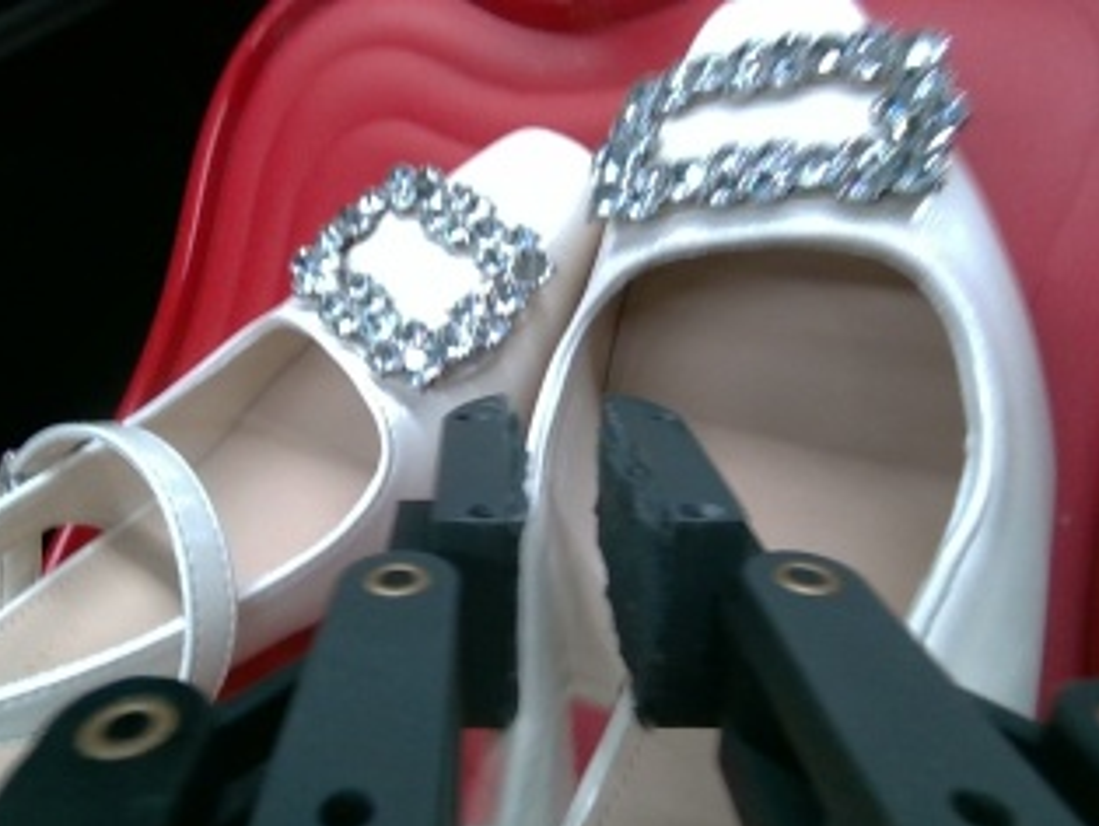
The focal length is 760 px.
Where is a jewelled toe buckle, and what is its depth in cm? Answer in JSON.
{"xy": [411, 348], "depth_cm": 14.8}
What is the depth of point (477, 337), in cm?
14.5
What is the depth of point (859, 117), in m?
0.12
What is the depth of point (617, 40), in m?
0.20
